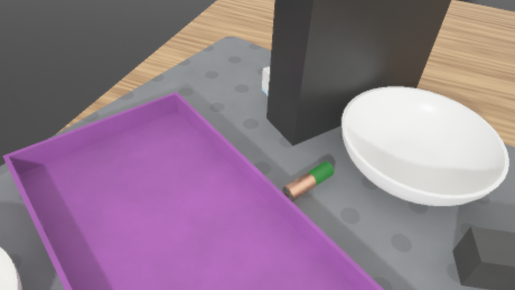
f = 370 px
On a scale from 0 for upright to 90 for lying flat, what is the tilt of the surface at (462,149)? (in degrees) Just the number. 49
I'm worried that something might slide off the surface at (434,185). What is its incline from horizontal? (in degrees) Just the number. 2
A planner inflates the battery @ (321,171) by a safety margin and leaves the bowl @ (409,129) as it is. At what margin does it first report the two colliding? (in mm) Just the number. 18
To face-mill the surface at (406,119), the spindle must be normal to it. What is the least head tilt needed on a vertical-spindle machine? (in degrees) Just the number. 41
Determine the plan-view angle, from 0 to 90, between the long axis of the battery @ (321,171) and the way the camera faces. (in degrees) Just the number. 50
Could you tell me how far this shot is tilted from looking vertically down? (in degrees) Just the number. 46
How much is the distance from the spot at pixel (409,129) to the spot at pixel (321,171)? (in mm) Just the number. 122
